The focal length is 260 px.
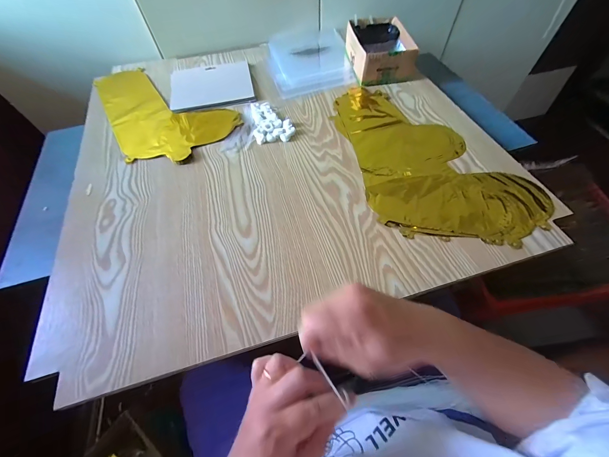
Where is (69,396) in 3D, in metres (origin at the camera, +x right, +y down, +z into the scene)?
(-0.277, 0.198, 0.310)

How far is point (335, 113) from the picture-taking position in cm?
58.8

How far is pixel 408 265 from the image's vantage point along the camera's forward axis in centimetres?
38.0

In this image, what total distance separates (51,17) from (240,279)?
3.016 feet

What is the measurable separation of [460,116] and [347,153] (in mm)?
266

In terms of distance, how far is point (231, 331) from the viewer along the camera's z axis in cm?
34.2

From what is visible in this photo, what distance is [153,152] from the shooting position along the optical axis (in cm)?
54.0

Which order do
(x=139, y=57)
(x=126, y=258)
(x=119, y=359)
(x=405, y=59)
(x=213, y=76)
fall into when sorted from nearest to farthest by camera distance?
(x=119, y=359) < (x=126, y=258) < (x=405, y=59) < (x=213, y=76) < (x=139, y=57)

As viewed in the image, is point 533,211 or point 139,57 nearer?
point 533,211

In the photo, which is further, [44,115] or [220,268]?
[44,115]

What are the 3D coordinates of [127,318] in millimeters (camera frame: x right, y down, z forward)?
(-242, 123, 360)

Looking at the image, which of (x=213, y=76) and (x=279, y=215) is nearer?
(x=279, y=215)

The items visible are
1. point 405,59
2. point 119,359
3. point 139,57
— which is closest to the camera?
point 119,359

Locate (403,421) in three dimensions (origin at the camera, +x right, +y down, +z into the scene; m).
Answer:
(0.114, 0.221, 0.302)

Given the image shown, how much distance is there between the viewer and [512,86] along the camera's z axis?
1386 millimetres

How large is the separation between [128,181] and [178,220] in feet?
0.505

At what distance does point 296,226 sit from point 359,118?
304 millimetres

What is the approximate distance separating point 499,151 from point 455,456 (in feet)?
1.629

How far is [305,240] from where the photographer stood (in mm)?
412

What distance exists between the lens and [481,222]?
1.346 feet

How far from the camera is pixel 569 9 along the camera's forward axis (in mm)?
1019

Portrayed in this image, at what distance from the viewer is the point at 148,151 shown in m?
0.543

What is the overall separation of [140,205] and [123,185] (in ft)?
0.226
